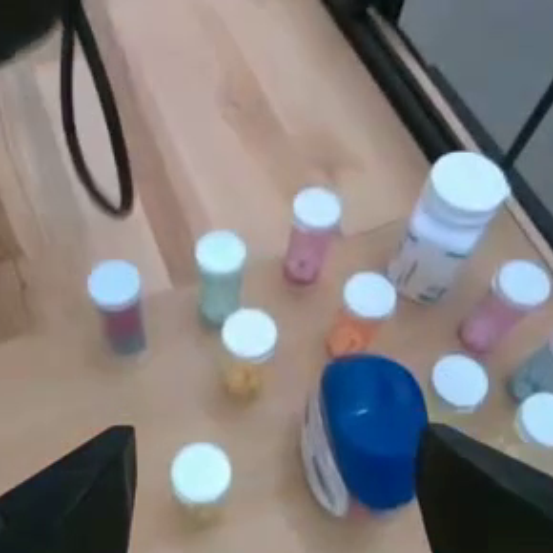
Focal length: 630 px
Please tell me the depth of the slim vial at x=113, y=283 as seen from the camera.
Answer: Depth: 31.0 centimetres.
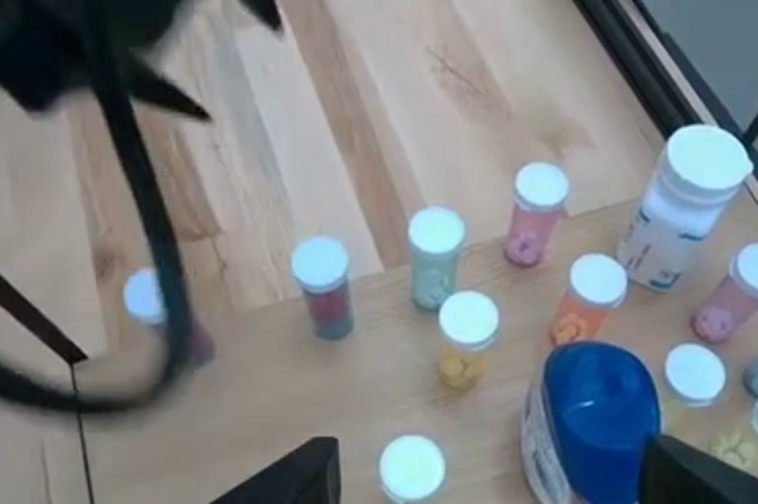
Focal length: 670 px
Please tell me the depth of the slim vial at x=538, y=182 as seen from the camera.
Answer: Depth: 33.0 centimetres.
